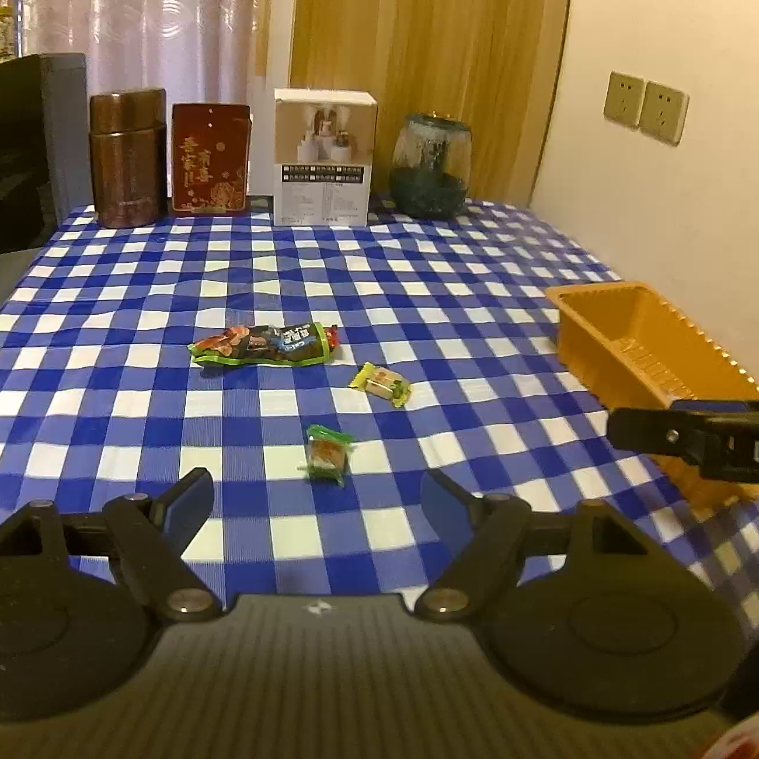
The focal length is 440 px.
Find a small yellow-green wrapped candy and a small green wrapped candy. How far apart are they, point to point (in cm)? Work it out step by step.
Small yellow-green wrapped candy: at (383, 386), depth ≈ 32.3 cm
Small green wrapped candy: at (327, 456), depth ≈ 26.3 cm
Difference in the image plane ≈ 5.9 cm
Depth difference = 32.3 - 26.3 = 6.0 cm
Straight-line distance = √(difference in the image plane² + depth difference²) = √(5.9² + 6.0²) = 8.4 cm
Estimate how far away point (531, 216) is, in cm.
72.8
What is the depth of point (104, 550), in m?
0.08
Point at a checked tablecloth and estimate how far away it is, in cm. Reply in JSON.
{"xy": [272, 281], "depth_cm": 45.0}
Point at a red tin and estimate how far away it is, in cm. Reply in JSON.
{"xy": [211, 158], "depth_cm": 52.2}
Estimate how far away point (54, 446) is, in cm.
25.4
